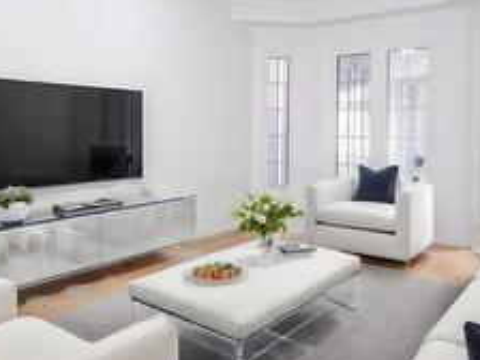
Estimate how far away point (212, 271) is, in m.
2.594
